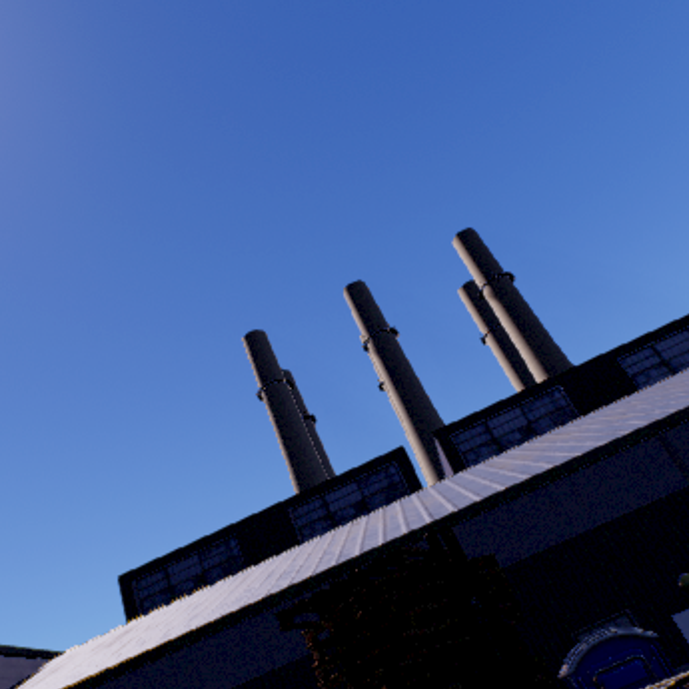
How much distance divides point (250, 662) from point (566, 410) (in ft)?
41.1

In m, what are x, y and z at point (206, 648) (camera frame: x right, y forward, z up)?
(-3.78, 16.66, -8.36)

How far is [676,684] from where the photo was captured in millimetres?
5449

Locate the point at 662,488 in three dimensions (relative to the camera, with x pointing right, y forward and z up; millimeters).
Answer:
(8029, 16323, -3761)

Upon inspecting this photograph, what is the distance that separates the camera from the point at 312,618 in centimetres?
1648

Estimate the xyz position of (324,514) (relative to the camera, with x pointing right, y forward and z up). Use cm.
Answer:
(-71, 2108, -583)

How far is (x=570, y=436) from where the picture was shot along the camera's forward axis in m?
14.5

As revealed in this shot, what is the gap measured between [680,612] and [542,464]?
21.3 ft

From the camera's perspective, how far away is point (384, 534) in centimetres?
1224

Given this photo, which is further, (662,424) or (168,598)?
(168,598)

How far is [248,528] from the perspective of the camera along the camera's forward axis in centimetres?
2124

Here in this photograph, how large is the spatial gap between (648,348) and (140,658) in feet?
59.5

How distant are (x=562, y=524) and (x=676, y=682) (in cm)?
1138

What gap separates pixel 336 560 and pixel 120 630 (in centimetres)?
855

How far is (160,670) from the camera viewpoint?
54.5 ft

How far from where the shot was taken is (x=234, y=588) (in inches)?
568

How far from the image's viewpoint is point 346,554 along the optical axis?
1185 cm

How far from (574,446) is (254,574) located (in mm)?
8229

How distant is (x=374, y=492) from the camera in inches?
831
